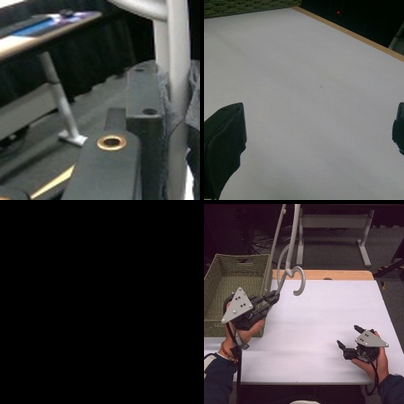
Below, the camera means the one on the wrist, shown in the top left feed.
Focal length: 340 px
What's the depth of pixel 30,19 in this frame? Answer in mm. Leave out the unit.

1844

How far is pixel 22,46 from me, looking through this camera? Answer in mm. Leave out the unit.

1334

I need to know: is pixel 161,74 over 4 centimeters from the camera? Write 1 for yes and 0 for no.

1

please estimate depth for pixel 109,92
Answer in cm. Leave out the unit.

265.4

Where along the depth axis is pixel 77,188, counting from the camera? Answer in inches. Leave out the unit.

2.5

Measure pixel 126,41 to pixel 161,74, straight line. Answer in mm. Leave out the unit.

2743

